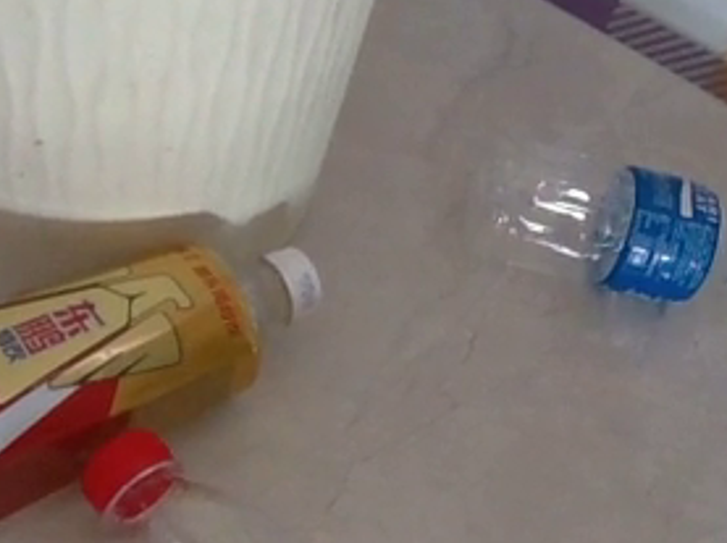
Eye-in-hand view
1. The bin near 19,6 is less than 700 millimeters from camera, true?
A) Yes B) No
A) Yes
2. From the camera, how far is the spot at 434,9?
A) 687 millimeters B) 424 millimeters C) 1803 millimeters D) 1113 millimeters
A) 687 millimeters
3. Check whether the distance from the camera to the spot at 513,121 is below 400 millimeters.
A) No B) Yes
A) No
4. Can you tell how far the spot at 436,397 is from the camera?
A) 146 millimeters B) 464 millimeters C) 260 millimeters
B) 464 millimeters
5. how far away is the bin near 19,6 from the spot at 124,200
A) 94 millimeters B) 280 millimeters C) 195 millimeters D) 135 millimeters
A) 94 millimeters
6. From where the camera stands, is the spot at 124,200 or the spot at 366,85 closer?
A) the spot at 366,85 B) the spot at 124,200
B) the spot at 124,200
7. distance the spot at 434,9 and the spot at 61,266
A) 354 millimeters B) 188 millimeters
A) 354 millimeters
